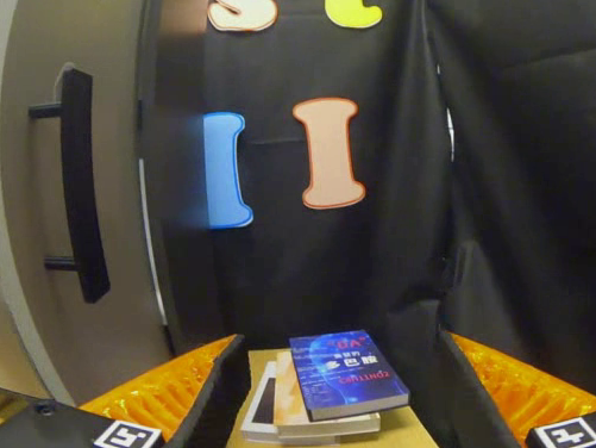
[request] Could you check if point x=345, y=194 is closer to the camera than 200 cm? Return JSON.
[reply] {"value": true}
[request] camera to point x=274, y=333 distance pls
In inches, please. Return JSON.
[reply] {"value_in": 41.5}
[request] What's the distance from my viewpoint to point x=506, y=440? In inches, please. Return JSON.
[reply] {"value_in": 2.6}
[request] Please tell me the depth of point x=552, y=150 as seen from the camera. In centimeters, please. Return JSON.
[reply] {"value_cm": 63.4}
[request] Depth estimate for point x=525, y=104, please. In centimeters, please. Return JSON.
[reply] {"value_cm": 67.6}
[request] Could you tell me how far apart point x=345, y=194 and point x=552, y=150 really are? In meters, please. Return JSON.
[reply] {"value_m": 0.554}
